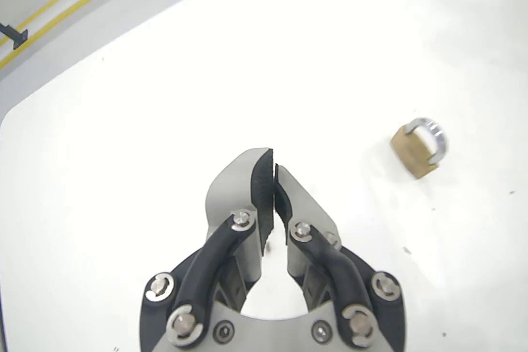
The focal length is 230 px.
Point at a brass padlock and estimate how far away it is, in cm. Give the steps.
Location: (415, 151)
Endpoints: (407, 124), (436, 167)
Size in the image = √((436 - 407)² + (167 - 124)²) = 52 px
Real size ≈ 4.4 cm
Depth = focal length · real size / size in the image = 230 · 4.4 / 52 = 19.5 cm
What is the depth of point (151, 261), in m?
0.235
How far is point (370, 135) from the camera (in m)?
0.233
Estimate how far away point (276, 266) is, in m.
0.209
